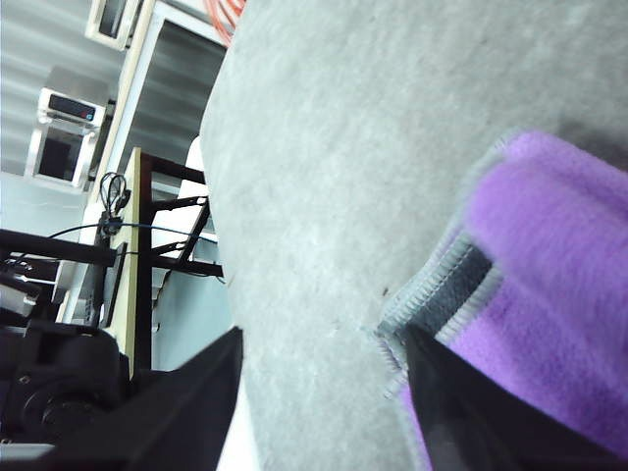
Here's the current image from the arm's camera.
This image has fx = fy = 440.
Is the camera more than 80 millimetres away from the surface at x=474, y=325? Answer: Yes.
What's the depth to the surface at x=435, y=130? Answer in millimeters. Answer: That's 209 millimetres.
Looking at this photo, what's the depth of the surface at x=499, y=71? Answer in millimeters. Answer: Close to 183 millimetres.
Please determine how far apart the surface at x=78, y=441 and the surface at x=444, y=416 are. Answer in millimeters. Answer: About 68 millimetres.
